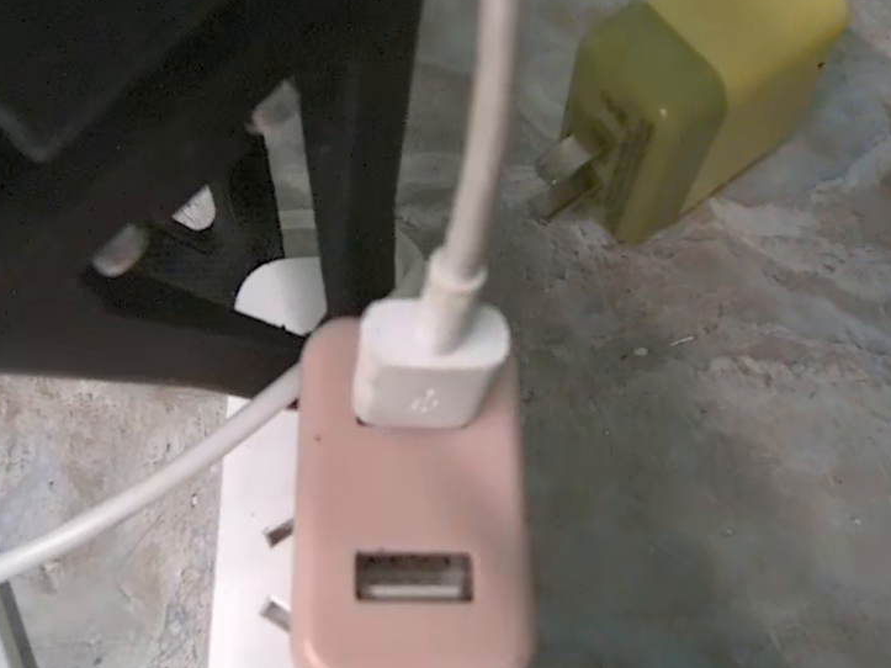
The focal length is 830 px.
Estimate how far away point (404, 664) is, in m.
0.084
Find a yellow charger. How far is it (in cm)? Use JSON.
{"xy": [704, 83], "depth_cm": 14.5}
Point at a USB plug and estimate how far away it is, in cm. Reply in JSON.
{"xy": [428, 377], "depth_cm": 8.6}
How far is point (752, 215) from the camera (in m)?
0.176
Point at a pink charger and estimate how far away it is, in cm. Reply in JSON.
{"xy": [412, 571], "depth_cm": 8.8}
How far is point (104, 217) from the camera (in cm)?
8.1
